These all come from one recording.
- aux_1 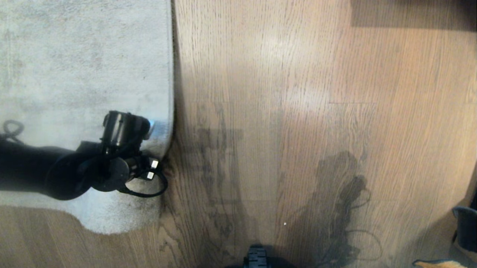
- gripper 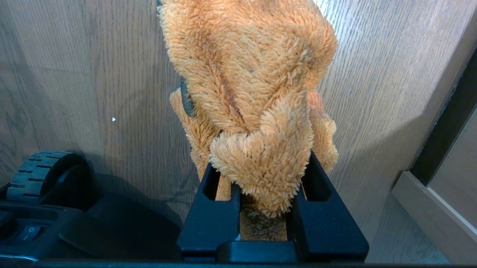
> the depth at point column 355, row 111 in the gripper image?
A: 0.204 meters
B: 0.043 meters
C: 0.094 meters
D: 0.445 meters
D
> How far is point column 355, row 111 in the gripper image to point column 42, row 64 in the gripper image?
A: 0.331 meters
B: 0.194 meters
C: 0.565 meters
C
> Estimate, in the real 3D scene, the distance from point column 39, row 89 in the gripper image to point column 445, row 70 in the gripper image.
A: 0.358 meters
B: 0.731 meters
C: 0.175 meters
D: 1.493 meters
B
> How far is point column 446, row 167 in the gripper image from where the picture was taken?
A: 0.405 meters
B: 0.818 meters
A
